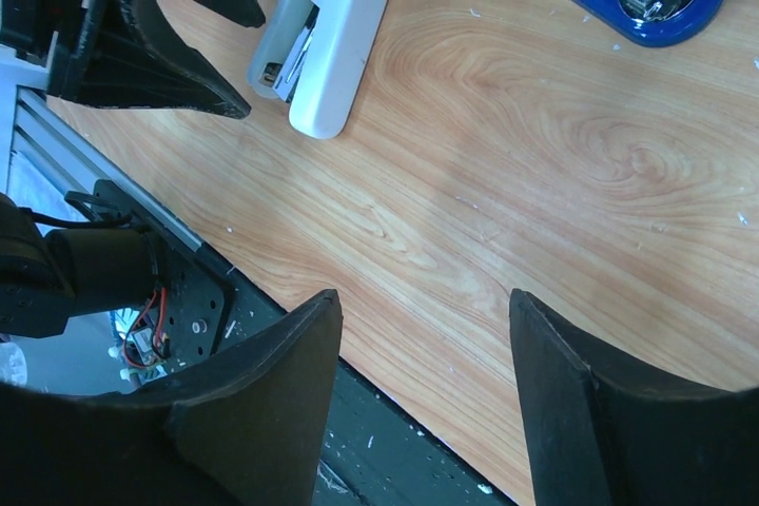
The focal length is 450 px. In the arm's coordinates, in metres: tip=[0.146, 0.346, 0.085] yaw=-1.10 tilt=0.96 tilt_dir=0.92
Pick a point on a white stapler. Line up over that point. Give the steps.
White stapler: at (309, 60)
Where the gripper would land: (509, 281)
Error right in the picture: about -0.093 m
Error up in the picture: about 0.111 m
Picture right, in the arm's axes = (cos(yaw), sin(yaw)) = (cos(-1.10), sin(-1.10)) = (0.454, -0.891)
Picture up, in the arm's axes = (-sin(yaw), cos(yaw)) = (0.891, 0.454)
Move = error right * picture right + error up * picture up = -0.093 * (0.454, -0.891) + 0.111 * (0.891, 0.454) = (0.057, 0.133) m
Target = tip + move = (0.146, 0.346) + (0.057, 0.133) = (0.203, 0.479) m
Distance to move = sqrt(0.057^2 + 0.133^2) = 0.145 m
Lined up already (within 0.02 m)? 0.145 >= 0.02, so no
